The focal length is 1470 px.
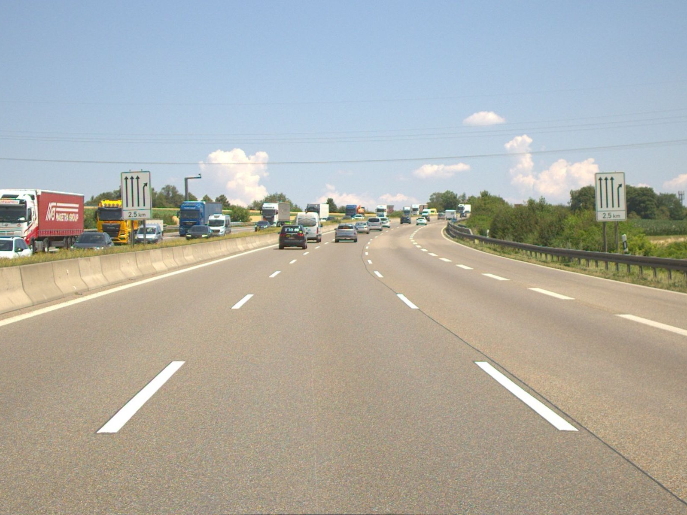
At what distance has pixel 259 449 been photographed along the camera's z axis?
34.6 ft

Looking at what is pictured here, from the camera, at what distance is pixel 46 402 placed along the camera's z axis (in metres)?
13.3

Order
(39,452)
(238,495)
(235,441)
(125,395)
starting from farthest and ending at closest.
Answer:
(125,395), (235,441), (39,452), (238,495)

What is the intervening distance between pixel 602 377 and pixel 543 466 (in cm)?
615

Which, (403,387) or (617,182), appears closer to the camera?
(403,387)

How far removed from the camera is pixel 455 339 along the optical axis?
69.1ft

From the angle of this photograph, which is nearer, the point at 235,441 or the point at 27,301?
the point at 235,441

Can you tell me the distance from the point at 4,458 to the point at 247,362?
741 centimetres

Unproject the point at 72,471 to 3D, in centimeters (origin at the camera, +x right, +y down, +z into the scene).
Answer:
(-174, 137, 942)

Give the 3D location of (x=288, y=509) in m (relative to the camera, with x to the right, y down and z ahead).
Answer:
(-0.31, 1.42, 8.33)

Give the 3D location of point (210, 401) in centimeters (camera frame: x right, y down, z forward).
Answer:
(-121, 131, 1339)

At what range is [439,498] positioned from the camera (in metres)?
8.63

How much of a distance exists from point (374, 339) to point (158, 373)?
221 inches

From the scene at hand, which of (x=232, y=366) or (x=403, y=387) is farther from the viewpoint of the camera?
(x=232, y=366)

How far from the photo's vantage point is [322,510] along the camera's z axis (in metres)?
8.12

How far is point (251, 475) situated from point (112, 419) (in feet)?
9.31

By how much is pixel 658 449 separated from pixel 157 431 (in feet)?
12.4

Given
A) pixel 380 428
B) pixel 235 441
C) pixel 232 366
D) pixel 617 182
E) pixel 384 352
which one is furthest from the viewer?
pixel 617 182

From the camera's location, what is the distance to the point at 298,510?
8.15 metres

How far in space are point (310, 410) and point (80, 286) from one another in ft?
71.5

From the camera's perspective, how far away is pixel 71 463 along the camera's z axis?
9754 millimetres

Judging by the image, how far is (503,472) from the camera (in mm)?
9576

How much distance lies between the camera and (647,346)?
2025 centimetres
